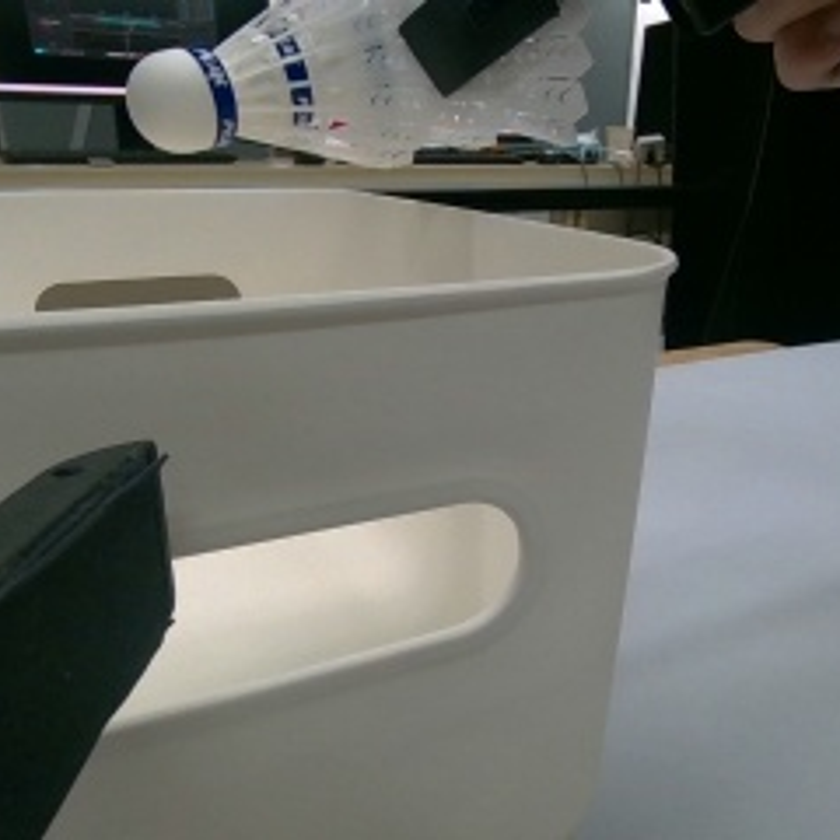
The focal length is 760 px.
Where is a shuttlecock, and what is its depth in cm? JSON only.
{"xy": [341, 89], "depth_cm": 21.4}
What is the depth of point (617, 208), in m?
1.58
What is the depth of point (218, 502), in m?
0.11
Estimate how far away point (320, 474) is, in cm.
11.4
